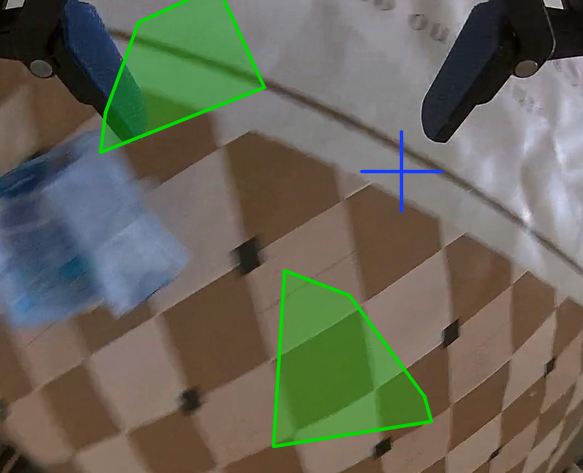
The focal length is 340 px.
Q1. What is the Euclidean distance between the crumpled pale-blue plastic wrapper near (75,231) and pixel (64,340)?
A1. 3 inches

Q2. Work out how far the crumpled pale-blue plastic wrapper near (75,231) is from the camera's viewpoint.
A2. 6 inches

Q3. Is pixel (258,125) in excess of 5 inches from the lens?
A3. Yes

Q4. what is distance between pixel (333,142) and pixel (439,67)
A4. 3 inches

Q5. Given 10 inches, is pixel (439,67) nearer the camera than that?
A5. Yes

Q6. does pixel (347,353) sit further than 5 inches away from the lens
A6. Yes

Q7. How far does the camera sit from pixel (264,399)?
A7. 7 inches

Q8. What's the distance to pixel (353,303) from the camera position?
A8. 7 inches

